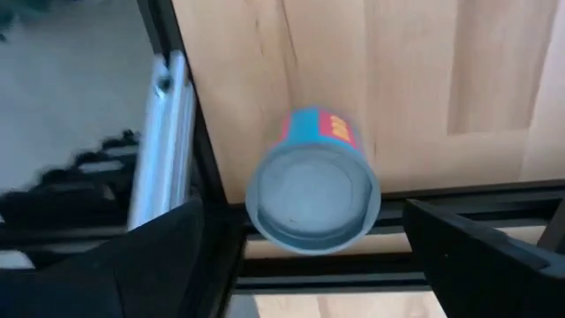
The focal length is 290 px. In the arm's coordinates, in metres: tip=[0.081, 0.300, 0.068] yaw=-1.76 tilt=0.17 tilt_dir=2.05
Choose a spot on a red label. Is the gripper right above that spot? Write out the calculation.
Red label: pixel (339, 128)
Spot straight below the gripper: (312, 172)
Offset right in the picture: about 0.011 m
Offset up in the picture: about 0.014 m
Picture right, in the arm's axes = (cos(yaw), sin(yaw)) = (cos(-1.76), sin(-1.76)) = (-0.188, -0.982)
Picture up, in the arm's axes = (-sin(yaw), cos(yaw)) = (0.982, -0.188)
Move = offset right * picture right + offset up * picture up = 0.011 * (-0.188, -0.982) + 0.014 * (0.982, -0.188) = (0.012, -0.013) m
Goal = tip + move = (0.081, 0.300) + (0.012, -0.013) = (0.093, 0.287) m
Length of the move = sqrt(0.012^2 + (-0.013)^2) = 0.018 m
Lined up (within 0.02 m)? 0.018 < 0.02, so yes
